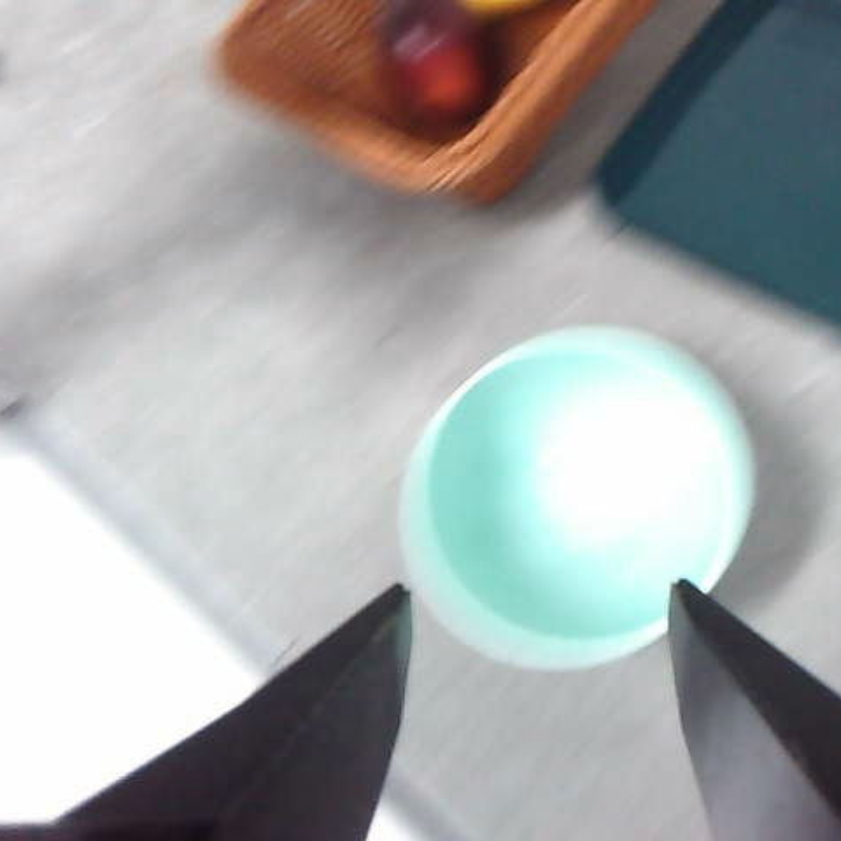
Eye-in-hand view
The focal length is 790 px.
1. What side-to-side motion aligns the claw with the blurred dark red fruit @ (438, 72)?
Left by 4.7 centimetres.
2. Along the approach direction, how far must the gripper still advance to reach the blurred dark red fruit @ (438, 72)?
30.9 centimetres.
